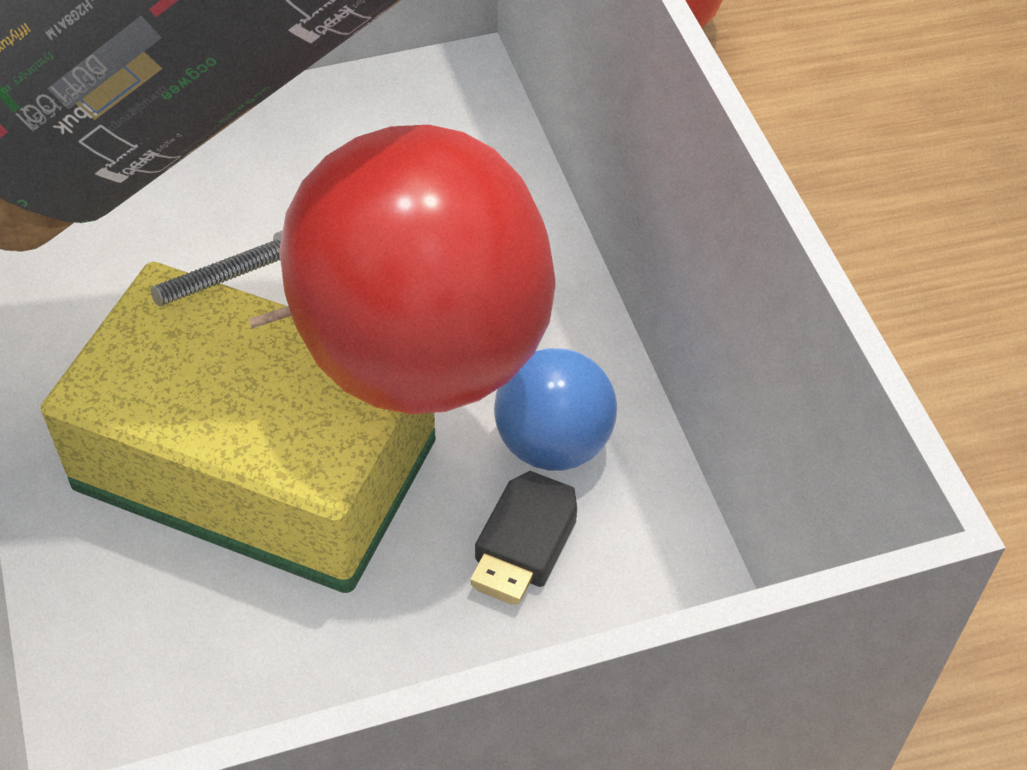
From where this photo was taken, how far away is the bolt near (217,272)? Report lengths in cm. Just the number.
41.5
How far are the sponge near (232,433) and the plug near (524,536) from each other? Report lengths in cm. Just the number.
8.1
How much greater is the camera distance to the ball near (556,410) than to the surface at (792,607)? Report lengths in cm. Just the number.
13.3
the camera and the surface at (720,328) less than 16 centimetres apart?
No
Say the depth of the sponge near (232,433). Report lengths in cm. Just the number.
38.9
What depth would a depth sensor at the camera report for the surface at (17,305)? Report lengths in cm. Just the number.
46.4
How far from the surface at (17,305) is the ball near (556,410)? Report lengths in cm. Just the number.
17.3
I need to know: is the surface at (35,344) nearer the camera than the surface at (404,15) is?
Yes
